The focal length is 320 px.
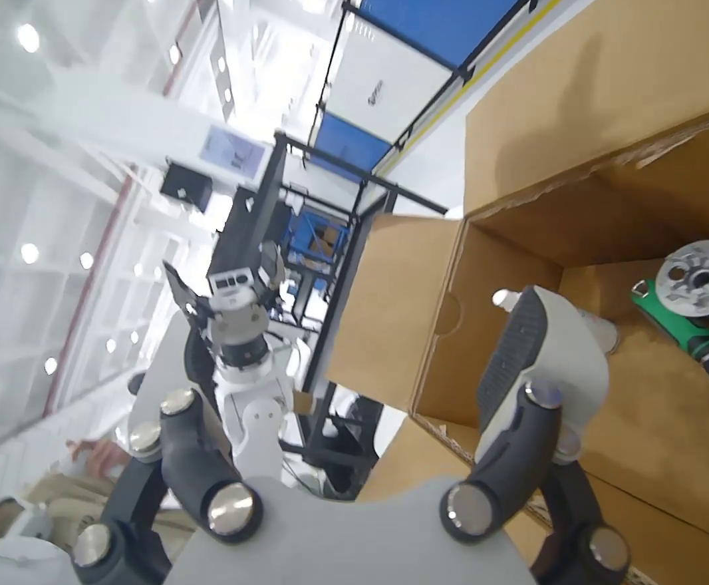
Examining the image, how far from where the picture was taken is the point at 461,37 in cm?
212.5

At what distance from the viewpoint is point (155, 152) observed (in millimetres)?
3169

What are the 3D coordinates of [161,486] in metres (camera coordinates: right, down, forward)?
(-0.045, 0.045, 0.076)

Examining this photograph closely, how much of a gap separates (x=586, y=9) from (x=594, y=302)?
0.284 meters

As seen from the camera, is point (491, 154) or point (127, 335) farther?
point (127, 335)

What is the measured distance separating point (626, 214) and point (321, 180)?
13.291ft

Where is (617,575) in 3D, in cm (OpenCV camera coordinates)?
(5.0, 5.5, 5.7)

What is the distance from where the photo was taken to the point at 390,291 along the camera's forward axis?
1.279 ft

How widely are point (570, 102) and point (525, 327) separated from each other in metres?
0.235

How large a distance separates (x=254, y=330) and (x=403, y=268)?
0.645 ft

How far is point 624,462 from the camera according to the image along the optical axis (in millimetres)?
274

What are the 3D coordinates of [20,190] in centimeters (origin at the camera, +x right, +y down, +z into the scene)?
(-362.6, -109.0, 332.8)

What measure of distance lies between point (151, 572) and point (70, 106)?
14.377 ft

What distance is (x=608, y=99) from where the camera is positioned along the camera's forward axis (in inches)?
7.62

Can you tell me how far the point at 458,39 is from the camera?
2.153 meters

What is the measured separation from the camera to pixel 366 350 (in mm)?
391

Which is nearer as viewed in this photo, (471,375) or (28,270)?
(471,375)

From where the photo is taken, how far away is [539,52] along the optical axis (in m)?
0.248

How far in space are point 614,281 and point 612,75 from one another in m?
0.225

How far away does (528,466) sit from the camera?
0.064 meters

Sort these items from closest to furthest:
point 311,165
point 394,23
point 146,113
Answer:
point 394,23
point 146,113
point 311,165

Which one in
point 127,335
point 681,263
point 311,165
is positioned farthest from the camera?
point 127,335
